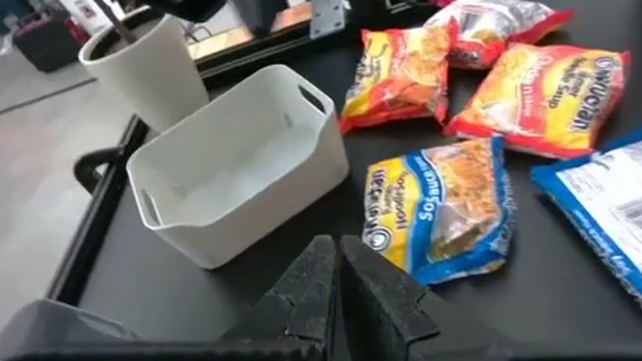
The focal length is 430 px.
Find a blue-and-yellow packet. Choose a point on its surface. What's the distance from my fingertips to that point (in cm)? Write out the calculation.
Where the fingertips would meet: pixel (337, 253), depth ≈ 11.0 cm
Blue-and-yellow packet: pixel (439, 199), depth ≈ 31.8 cm
Ahead = object depth − fingertip depth = 31.8 − 11.0 = 20.8 cm
Right of the fingertips ≈ 9.6 cm
Down from the fingertips ≈ -0.4 cm
Straight-line distance = √(ahead² + right² + down²) = √(20.8² + 9.6² + (-0.4)²) = 22.9 cm
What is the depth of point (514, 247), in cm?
31.2
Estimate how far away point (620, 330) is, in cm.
25.4
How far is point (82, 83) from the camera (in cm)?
318.9
